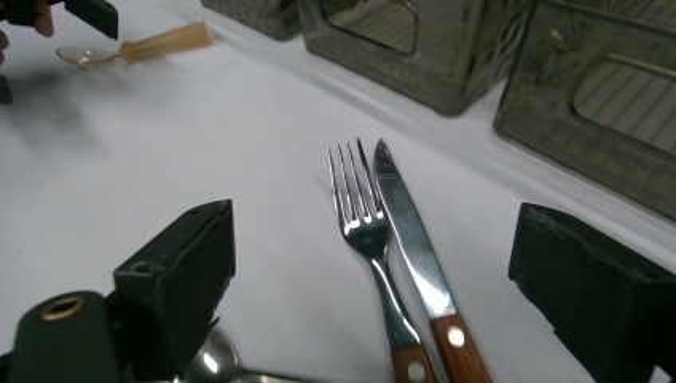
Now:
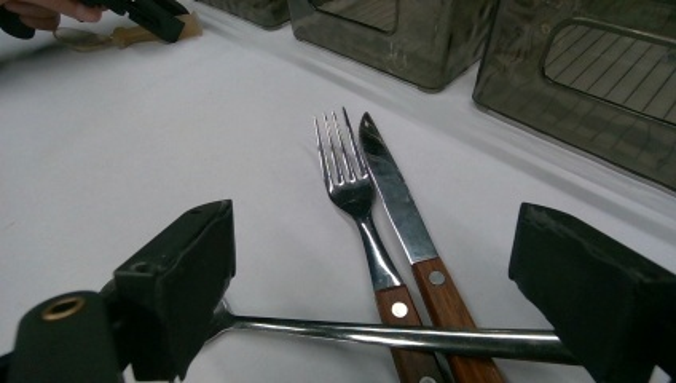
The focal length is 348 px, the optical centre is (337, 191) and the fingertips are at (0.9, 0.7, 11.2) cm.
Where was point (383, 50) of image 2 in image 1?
[399, 70]
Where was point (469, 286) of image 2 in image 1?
[488, 341]
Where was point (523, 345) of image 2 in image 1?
out of view
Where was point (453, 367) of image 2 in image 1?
out of view
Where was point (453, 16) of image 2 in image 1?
[476, 42]
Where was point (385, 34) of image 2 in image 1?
[402, 55]
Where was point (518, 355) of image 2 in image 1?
out of view
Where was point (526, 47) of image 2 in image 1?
[554, 77]
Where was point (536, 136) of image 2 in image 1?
[561, 170]
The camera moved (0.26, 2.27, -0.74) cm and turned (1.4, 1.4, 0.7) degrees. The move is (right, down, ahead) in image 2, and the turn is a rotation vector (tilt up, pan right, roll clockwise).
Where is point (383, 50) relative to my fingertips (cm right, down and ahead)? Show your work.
Same point in image 1: (399, 70)
Lens distortion: small
Without the rotation = (399, 70) rotated by (-1.4, -1.4, -0.7) degrees = (388, 79)
Disparity in y = 79 - 50 = 29 px
Pixels from centre = 79 - 191 = -112 px
Depth = (focal length * move down - pixels from centre * move ahead) / disparity = (348 * 2.27 - (-112) * (-0.74)) / 29 = (789.96 - 82.88) / 29 = 707.08 / 29 = 24.4 cm
Right of the camera = (x - centre x) * depth / focal length = (383 - 337) * 24.4 / 348 = 3.2 cm
Down from the camera = (y - centre y) * depth / focal length = (50 - 191) * 24.4 / 348 = -9.9 cm
From the fingertips = (right, down, depth) - fingertips = (3.2, -9.9, 24.4) - (0.9, 0.7, 11.2) = (2.3, -10.6, 13.2) cm
If I closed now, would that point be between the fingertips? no
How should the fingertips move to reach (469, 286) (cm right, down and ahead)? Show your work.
Same point in image 1: (488, 341)
Lens distortion: small
Without the rotation = (488, 341) rotated by (-1.4, -1.4, -0.7) degrees = (481, 348)
Disparity in y = 348 - 286 = 62 px
Pixels from centre = 348 - 191 = 157 px
Depth = (focal length * move down - pixels from centre * move ahead) / disparity = (348 * 2.27 - 157 * (-0.74)) / 62 = (789.96 - (-116.18)) / 62 = 906.14 / 62 = 14.6 cm
Right of the camera = (x - centre x) * depth / focal length = (469 - 337) * 14.6 / 348 = 5.5 cm
Down from the camera = (y - centre y) * depth / focal length = (286 - 191) * 14.6 / 348 = 4.0 cm
From the fingertips = (right, down, depth) - fingertips = (5.5, 4.0, 14.6) - (0.9, 0.7, 11.2) = (4.6, 3.3, 3.4) cm
If I closed now, would that point be between the fingertips? no
